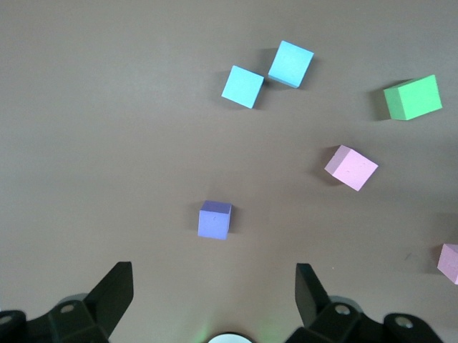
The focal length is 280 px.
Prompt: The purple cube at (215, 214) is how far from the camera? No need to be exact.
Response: 22 inches.

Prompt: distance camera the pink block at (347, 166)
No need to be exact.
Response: 20 inches.

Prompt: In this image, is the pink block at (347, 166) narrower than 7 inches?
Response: Yes.

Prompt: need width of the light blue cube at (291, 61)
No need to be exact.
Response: 2 inches.

